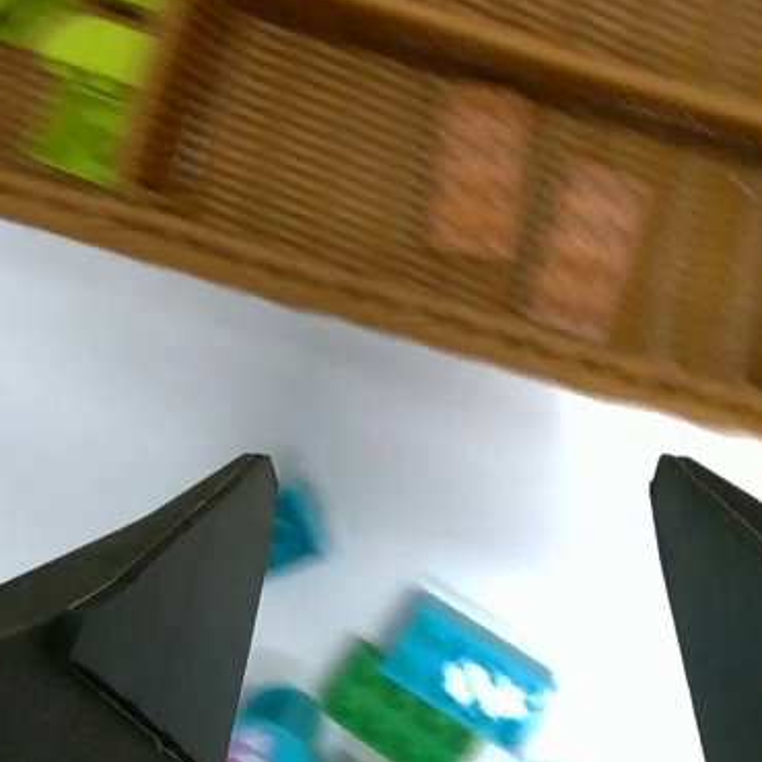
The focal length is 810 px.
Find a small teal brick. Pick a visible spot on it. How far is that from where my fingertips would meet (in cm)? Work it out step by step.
Where the fingertips would meet: at (461, 473), depth ~ 14.9 cm
Small teal brick: at (445, 655), depth ~ 31.2 cm
Ahead = object depth - fingertip depth = 31.2 - 14.9 = 16.3 cm
Right of the fingertips ~ -0.9 cm
Down from the fingertips ~ 9.4 cm
Straight-line distance = sqrt(ahead**2 + right**2 + down**2) = sqrt(16.3**2 + (-0.9)**2 + 9.4**2) = 18.8 cm
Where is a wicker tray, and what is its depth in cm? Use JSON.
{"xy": [719, 62], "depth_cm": 31.7}
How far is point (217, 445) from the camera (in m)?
0.329
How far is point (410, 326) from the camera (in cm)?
26.7
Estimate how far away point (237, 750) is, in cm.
30.2
